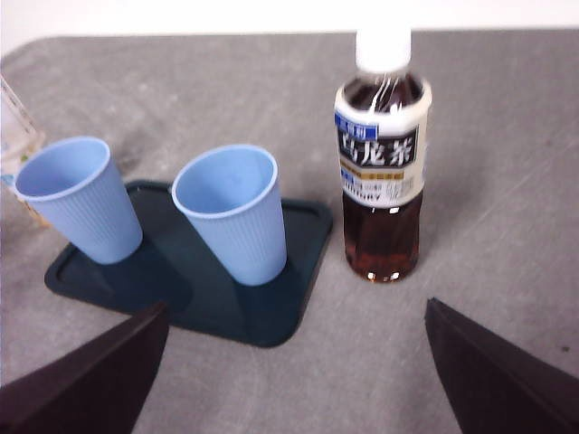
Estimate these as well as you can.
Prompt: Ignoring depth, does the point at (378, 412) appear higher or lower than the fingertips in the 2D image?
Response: lower

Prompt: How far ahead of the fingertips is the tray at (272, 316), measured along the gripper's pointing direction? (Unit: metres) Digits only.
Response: 0.187

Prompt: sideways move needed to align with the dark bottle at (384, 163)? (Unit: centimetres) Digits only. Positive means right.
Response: +5.5

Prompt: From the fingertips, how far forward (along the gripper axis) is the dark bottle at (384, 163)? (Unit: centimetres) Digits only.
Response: 14.7

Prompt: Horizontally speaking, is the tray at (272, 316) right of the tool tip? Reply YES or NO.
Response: NO

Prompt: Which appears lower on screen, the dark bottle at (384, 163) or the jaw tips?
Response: the jaw tips

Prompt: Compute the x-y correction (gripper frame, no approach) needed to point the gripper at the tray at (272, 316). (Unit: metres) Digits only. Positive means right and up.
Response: (-0.021, -0.133)

